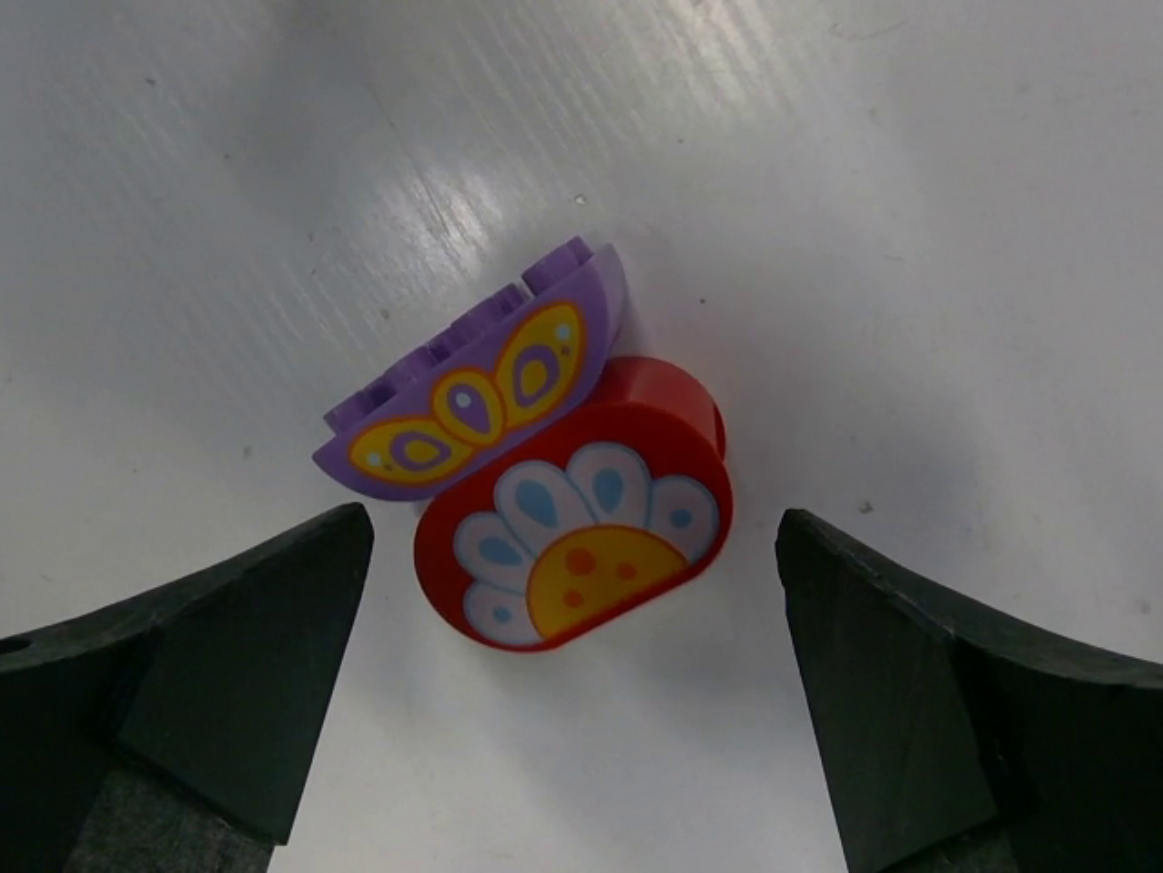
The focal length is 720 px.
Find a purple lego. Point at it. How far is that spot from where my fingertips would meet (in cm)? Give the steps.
Where the fingertips would meet: at (569, 522), depth ≈ 14.9 cm
Purple lego: at (518, 359), depth ≈ 11.8 cm
Ahead = object depth − fingertip depth = 11.8 − 14.9 = -3.1 cm
Right of the fingertips ≈ -0.7 cm
Down from the fingertips ≈ -3.1 cm
Distance = √(ahead² + right² + down²) = √((-3.1)² + (-0.7)² + (-3.1)²) = 4.4 cm
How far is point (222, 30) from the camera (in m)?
0.136
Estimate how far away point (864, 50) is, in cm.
12.4
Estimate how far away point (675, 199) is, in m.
0.137
